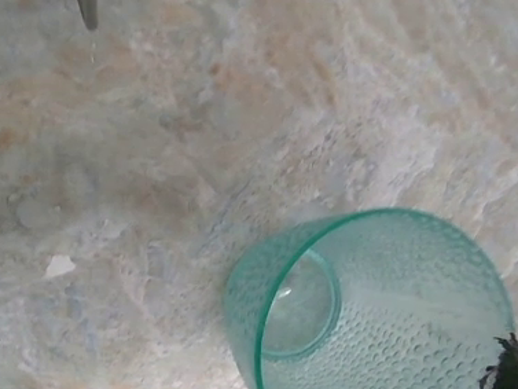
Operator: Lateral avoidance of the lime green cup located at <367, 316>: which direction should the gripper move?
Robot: left
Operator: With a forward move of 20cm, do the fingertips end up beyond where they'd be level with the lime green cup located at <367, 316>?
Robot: yep
